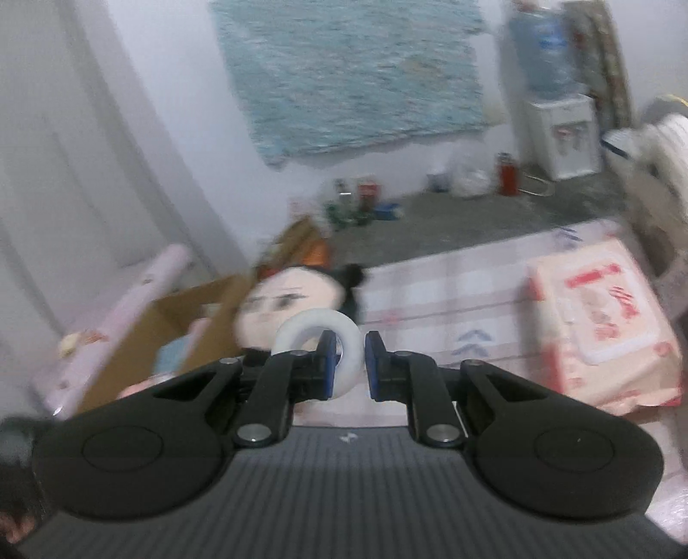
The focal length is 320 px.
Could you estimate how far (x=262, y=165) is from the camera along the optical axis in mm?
1664

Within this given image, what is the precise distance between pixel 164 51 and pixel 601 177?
87.79 inches

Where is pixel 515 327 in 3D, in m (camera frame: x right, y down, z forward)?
(0.182, 0.077, 0.306)

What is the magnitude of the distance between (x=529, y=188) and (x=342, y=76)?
1.09m

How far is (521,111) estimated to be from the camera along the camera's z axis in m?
1.32

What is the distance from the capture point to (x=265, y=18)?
1.33 m

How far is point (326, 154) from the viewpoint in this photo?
5.540 ft

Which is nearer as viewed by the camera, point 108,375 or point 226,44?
point 108,375

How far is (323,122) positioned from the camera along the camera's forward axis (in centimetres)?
157.9

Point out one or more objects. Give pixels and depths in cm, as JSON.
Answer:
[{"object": "white tape roll", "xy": [349, 338], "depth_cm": 12.2}]

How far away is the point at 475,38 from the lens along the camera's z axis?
3.865 ft

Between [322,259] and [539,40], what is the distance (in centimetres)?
149.1

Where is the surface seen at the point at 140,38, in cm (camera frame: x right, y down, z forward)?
(-103.5, -107.7, 97.3)

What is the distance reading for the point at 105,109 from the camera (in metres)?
1.11

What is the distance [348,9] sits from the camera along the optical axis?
120.8 centimetres

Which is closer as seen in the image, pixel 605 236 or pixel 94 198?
pixel 605 236

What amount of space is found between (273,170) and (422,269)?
4.927 ft

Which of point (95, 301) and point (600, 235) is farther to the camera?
point (95, 301)
